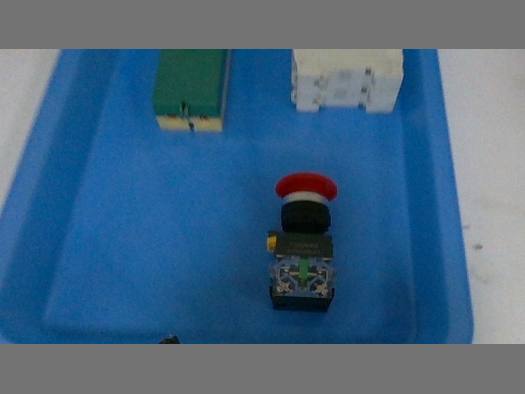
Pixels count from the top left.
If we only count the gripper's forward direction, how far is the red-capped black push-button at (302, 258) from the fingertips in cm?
approximately 12.4 cm
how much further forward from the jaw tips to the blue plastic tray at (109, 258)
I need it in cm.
approximately 14.9 cm
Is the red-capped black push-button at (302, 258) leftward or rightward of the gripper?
left
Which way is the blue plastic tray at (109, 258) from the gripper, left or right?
left
